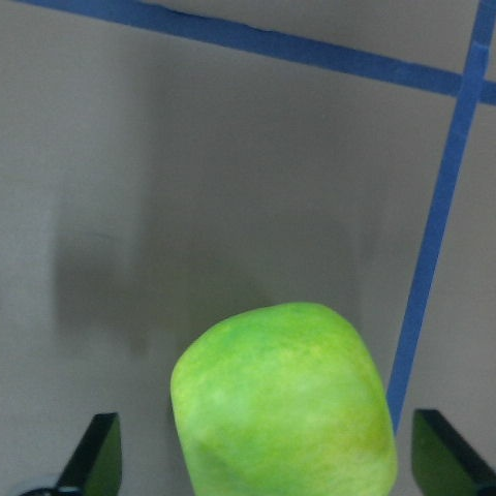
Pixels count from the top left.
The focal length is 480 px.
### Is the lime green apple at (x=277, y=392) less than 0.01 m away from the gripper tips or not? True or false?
False

